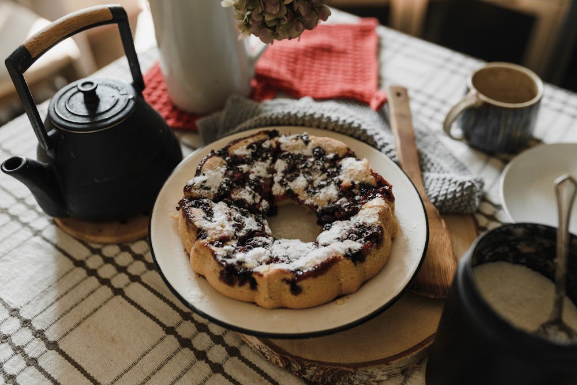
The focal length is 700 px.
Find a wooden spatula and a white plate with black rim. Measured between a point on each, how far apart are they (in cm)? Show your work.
Wooden spatula: pixel (438, 231), depth ≈ 73.2 cm
White plate with black rim: pixel (292, 318), depth ≈ 63.5 cm
Gap in the image plane ≈ 17.1 cm
Depth gap = 73.2 − 63.5 = 9.7 cm
Total distance = √(gap in the image plane² + depth gap²) = √(17.1² + 9.7²) = 19.7 cm
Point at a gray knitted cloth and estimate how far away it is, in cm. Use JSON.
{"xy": [363, 129], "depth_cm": 79.8}
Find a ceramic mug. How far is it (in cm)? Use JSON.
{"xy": [497, 108], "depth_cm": 80.0}
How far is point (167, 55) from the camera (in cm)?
85.9
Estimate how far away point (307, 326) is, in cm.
62.7
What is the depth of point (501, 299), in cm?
56.8
